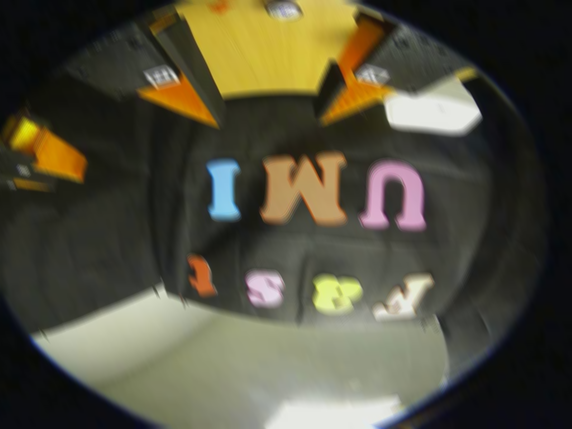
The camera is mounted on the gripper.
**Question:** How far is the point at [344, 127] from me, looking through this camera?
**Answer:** 64.1 cm

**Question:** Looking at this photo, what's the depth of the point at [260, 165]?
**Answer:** 71.9 cm

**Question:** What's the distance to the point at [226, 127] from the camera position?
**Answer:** 69.0 cm

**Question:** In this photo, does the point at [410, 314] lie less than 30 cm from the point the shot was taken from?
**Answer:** no

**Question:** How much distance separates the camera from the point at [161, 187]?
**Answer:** 69.6 cm

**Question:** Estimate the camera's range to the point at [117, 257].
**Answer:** 60.4 cm

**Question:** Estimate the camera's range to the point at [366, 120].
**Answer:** 61.6 cm

